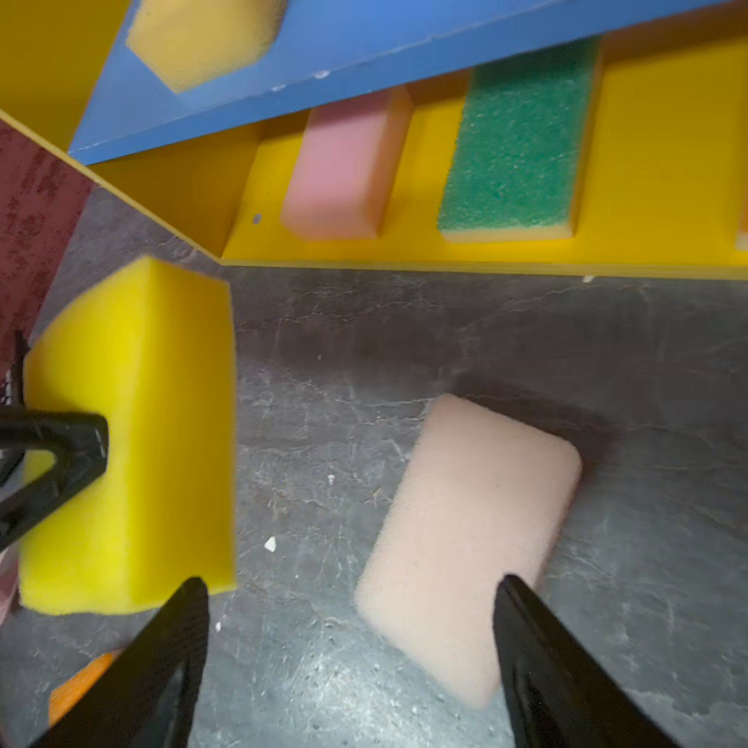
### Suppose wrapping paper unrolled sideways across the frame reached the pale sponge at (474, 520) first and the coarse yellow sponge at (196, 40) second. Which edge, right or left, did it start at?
right

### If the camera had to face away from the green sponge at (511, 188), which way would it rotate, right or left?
left

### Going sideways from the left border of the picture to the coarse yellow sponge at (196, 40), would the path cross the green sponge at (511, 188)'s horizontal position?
no

